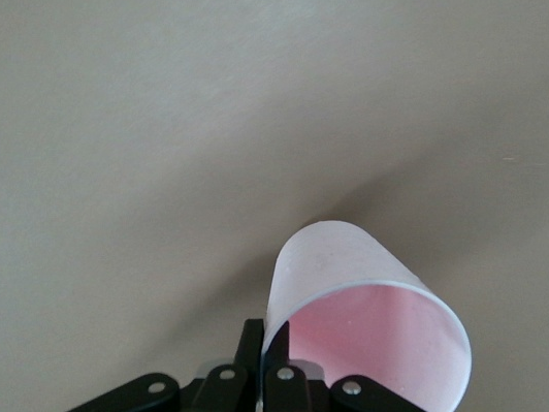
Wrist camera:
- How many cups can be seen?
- There is one cup.
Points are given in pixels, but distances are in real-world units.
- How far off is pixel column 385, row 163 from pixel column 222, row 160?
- 9.2cm.
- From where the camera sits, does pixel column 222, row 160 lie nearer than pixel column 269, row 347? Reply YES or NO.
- NO.
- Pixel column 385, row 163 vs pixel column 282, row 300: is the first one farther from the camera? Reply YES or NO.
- YES.
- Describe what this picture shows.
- A black gripper holds the rim of a pale cup with a pink interior, which lies tipped over on a plain greyish-beige surface.
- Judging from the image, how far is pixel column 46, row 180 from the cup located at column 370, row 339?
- 18.9cm.
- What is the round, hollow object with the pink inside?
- It is a cup.
